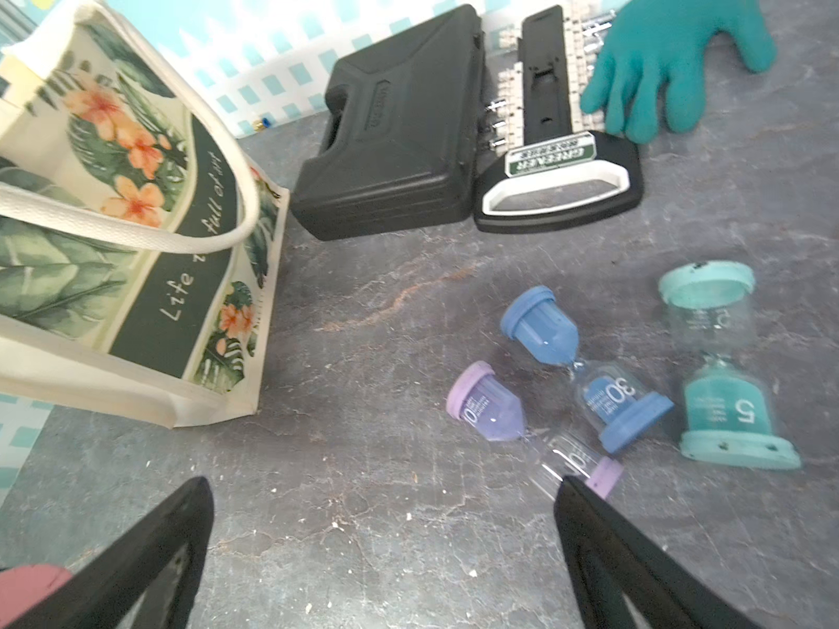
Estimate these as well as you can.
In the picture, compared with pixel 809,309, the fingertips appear lower.
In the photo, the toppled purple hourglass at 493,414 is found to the right of the gripper.
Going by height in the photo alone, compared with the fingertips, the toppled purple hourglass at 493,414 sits higher.
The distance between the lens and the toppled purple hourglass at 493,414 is 22.7 centimetres.
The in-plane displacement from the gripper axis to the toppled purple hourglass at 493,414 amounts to 6.9 centimetres right and 7.3 centimetres down.
